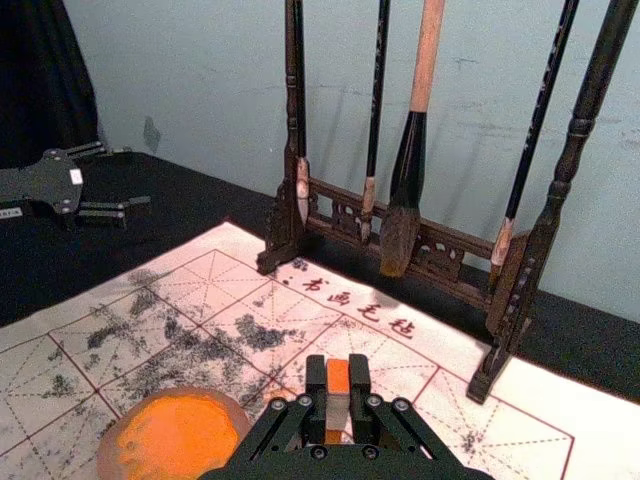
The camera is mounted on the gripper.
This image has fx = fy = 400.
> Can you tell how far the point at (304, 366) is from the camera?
12.9 in
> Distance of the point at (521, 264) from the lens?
11.1 in
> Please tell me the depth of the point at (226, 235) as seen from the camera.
20.5 in
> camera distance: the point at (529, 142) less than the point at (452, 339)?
yes
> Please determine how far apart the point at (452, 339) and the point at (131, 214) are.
12.3 in
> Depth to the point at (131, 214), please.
14.0 in
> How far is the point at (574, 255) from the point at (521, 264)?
5.8 in
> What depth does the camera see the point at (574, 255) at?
15.2 in
